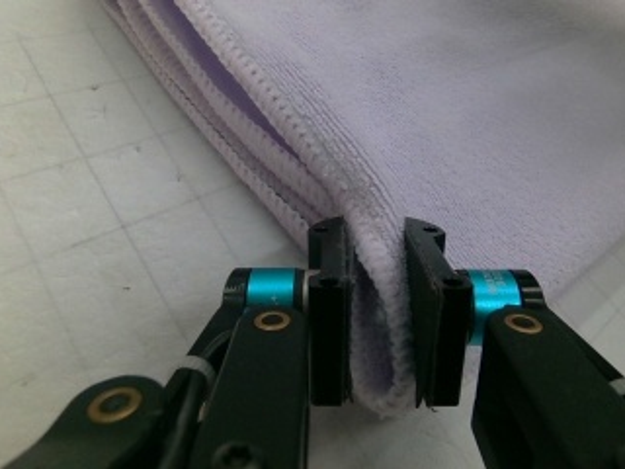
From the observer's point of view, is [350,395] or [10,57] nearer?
[350,395]

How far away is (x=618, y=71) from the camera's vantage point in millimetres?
213

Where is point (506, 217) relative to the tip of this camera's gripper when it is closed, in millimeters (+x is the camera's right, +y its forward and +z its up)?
(47, 19, 13)

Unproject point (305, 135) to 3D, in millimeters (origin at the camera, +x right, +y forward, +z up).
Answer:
(-1, 93, 22)

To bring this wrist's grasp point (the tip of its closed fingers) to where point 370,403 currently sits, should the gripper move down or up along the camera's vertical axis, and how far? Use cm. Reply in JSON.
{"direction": "down", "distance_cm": 2.8}

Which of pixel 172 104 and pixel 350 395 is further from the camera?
pixel 172 104

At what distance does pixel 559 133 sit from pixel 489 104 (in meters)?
0.034

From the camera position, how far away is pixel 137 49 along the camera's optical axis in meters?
0.136

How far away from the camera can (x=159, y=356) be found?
0.094 meters

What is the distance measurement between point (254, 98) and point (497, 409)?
0.079 metres

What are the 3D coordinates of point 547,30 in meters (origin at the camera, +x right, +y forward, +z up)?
(0.123, 0.215, 0.107)

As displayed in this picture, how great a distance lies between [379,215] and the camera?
0.090 meters

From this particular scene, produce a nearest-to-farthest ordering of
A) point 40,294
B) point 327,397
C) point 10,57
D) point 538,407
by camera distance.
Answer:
point 538,407, point 327,397, point 40,294, point 10,57

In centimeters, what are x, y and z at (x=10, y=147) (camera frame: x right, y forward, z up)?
(-7.6, 11.0, 2.2)

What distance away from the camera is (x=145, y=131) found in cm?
12.3

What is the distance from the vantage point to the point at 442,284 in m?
0.070

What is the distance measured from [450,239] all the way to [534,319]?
0.049 m

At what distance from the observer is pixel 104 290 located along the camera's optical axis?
0.322 ft

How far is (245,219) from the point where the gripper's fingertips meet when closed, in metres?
0.035

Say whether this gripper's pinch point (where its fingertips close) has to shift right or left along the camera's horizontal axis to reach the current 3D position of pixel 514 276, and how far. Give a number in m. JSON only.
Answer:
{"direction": "right", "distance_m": 0.023}

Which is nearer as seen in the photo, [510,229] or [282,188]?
[282,188]

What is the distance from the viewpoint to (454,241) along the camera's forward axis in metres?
0.115

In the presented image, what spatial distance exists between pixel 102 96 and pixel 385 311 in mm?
103

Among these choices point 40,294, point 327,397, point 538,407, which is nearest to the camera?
point 538,407

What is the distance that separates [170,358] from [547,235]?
0.117 m

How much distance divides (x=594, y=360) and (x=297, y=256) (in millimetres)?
64

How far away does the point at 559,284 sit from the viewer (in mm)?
123
